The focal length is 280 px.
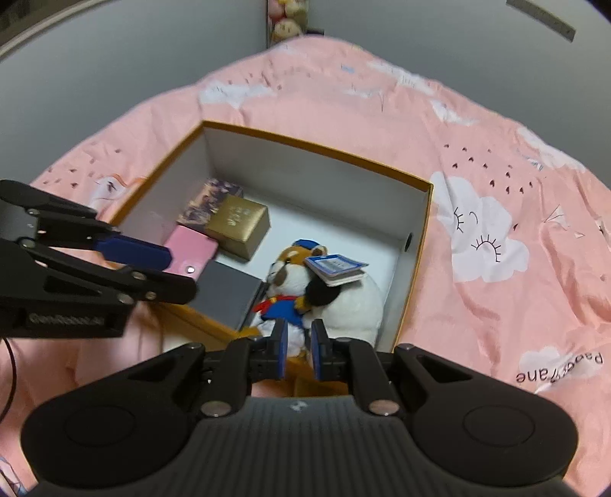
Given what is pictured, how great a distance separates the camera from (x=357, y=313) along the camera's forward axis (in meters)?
0.26

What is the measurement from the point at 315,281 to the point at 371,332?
2.90 inches

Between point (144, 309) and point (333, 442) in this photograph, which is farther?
point (144, 309)

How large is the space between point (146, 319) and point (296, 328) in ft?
0.54

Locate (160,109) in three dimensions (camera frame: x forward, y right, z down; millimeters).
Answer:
(492, -329, -338)

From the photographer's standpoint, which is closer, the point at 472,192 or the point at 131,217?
the point at 131,217

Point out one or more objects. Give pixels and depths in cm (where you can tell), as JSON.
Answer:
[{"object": "fuzzy plush", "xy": [294, 278], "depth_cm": 27.7}, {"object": "matt card box", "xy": [305, 168], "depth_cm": 32.1}, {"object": "glossy gold case", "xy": [239, 224], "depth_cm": 32.3}, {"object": "white plush", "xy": [354, 301], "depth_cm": 26.0}, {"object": "soft cloth quilt", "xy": [496, 161]}]

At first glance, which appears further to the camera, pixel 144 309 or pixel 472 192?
pixel 472 192

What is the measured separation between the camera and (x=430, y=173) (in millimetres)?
404

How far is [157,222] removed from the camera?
1.015 ft

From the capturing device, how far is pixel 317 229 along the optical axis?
36.3cm

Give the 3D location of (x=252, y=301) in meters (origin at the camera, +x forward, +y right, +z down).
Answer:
(0.289, -0.061, 0.039)

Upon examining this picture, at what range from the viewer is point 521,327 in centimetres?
29.5

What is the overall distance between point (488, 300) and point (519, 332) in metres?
0.07

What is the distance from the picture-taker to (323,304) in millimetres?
252

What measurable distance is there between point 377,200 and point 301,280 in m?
0.13

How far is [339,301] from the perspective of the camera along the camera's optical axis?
257 mm

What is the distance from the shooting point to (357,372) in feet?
0.24
